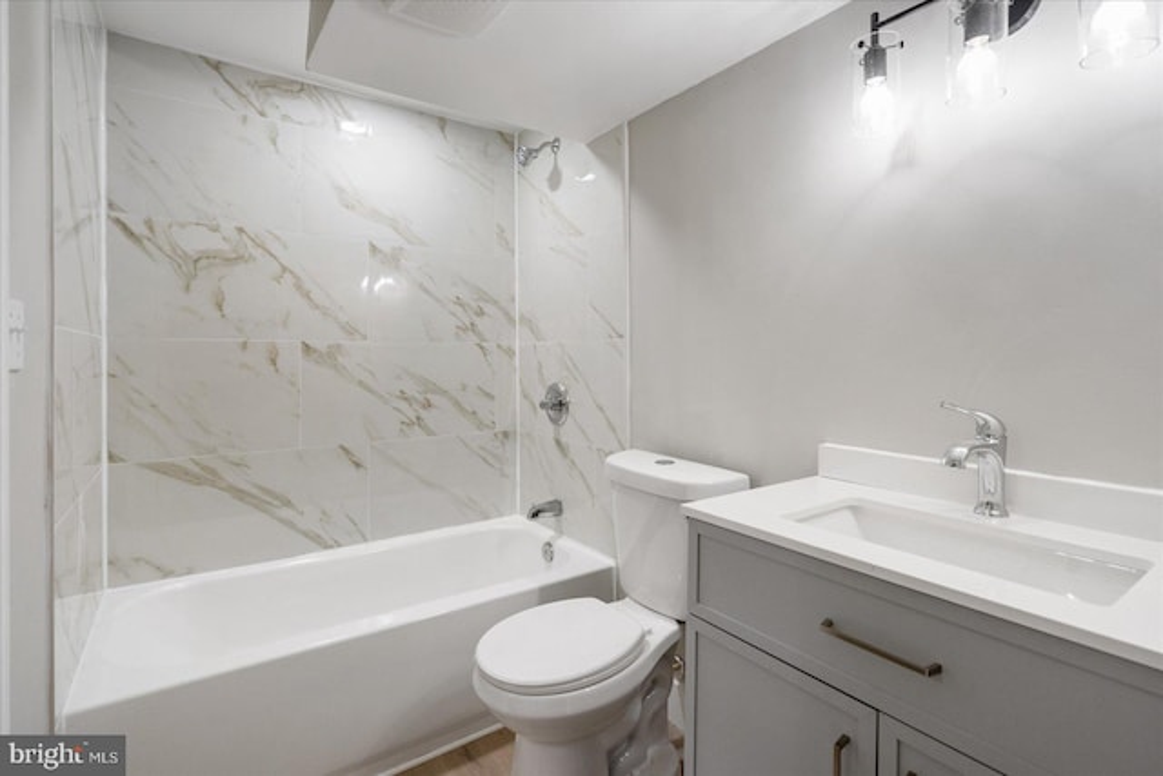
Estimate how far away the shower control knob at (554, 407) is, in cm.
247.5
